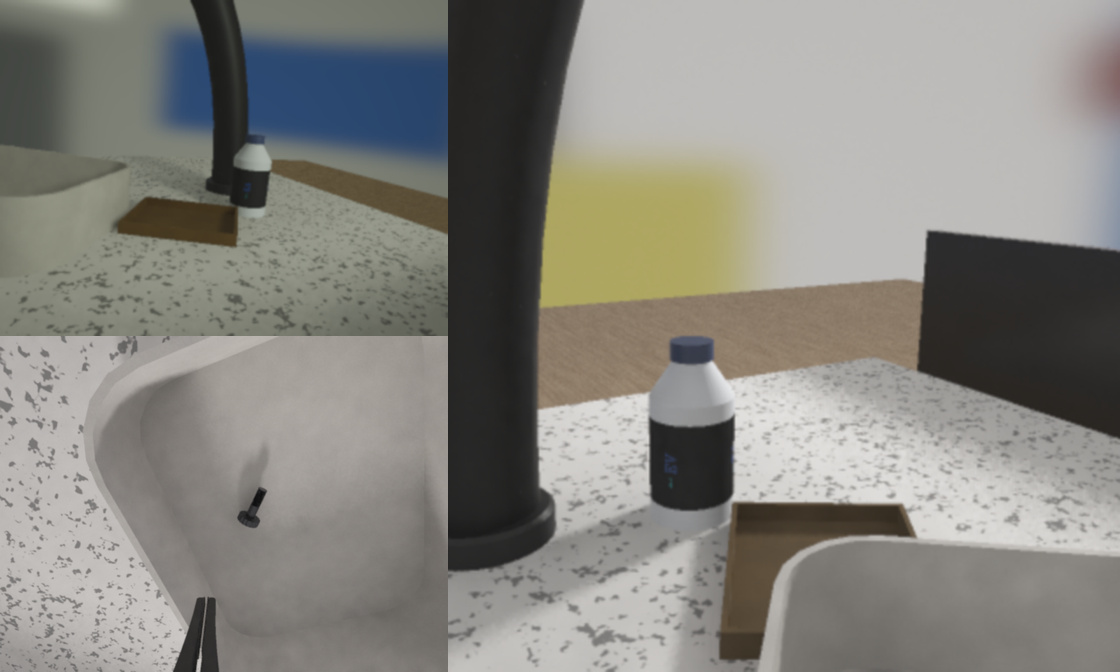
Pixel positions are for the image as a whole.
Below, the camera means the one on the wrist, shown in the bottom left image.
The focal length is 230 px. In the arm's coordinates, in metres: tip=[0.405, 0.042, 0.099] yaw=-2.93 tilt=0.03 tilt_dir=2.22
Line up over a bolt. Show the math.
Bolt: at (250, 515)
Spot straight below the gripper: (216, 499)
Offset right in the picture ≈ 0.028 m
Offset up in the picture ≈ -0.009 m
Picture right, in the arm's axes = (cos(yaw), sin(yaw)) = (cos(-2.93), sin(-2.93)) = (-0.978, -0.210)
Picture up, in the arm's axes = (-sin(yaw), cos(yaw)) = (0.210, -0.978)
Move = offset right · picture right + offset up · picture up = 0.028 · (-0.978, -0.210) + (-0.009) · (0.210, -0.978) = (-0.029, 0.003) m
Goal = tip + move = (0.405, 0.042) + (-0.029, 0.003) = (0.376, 0.045) m
Distance to move = √((-0.029)² + 0.003²) = 0.029 m
Lined up already (within 0.02 m)? 0.029 ≥ 0.02, so no
